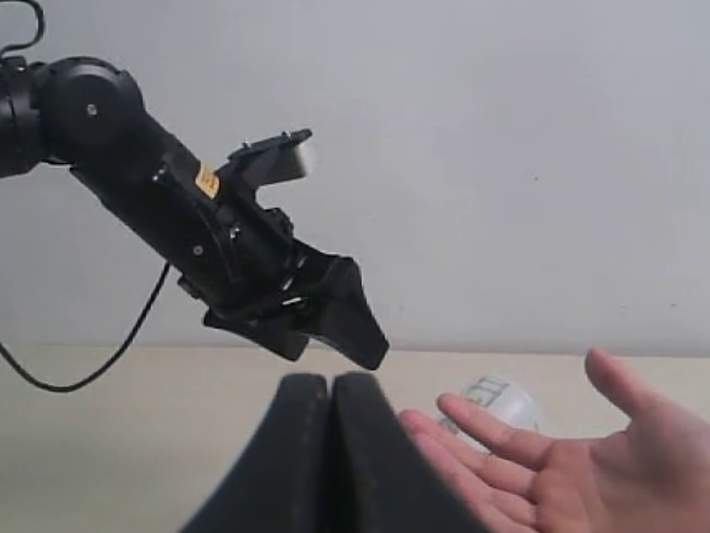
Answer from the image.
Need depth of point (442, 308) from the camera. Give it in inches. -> 30.9
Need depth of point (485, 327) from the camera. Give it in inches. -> 30.5
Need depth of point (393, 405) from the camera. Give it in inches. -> 28.2
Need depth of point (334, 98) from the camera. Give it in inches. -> 28.9
